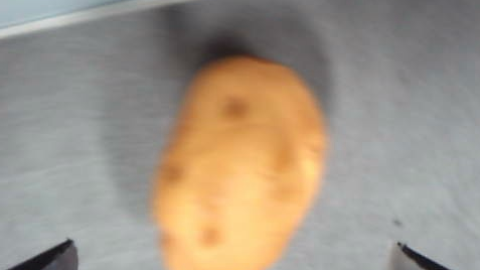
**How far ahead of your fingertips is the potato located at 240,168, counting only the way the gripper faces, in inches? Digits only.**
2

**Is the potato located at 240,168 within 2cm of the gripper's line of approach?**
Yes

